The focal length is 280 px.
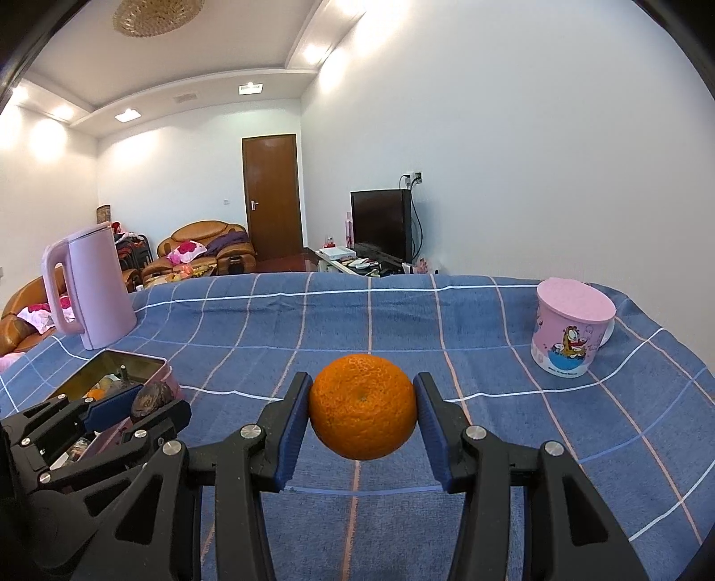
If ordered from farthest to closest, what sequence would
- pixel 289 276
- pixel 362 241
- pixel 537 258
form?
pixel 362 241
pixel 537 258
pixel 289 276

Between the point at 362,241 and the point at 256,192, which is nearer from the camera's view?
the point at 362,241

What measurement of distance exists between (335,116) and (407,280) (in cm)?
285.0

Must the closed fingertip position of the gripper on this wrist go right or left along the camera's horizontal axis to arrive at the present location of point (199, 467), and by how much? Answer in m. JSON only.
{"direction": "left", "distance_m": 0.049}

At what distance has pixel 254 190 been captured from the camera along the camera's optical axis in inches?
146.97

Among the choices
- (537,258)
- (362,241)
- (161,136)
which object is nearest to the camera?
(537,258)

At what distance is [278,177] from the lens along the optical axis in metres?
3.83

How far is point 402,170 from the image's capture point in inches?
64.06

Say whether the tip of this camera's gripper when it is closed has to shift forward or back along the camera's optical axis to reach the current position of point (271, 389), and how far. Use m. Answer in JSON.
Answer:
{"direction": "forward", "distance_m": 0.127}

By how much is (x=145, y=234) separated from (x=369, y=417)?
4622 mm

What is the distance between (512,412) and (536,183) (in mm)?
1002

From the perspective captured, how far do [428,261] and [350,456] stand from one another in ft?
5.21

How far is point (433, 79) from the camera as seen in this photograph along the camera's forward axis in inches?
43.32

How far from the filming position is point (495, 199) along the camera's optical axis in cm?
103.9

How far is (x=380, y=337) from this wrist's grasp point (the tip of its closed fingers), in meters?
0.21

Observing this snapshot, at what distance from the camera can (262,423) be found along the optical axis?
0.08 meters

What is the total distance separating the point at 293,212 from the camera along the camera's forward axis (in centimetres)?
412.6

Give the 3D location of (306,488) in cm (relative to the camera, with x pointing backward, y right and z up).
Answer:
(-15.5, -3.7, -12.3)

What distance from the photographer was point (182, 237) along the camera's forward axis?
10.236ft

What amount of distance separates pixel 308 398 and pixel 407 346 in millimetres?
229

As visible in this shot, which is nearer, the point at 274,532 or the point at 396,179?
the point at 274,532

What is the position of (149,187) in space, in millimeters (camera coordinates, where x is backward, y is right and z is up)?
(-2945, -3190, 1829)

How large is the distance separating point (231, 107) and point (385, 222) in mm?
3650

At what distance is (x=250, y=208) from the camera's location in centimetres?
380.6

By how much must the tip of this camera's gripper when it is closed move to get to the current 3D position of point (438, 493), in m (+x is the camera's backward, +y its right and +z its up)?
(-0.014, 0.049, -0.084)

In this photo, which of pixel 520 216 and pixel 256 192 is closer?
pixel 520 216

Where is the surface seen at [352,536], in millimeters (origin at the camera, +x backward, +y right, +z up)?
(-121, -5, -135)
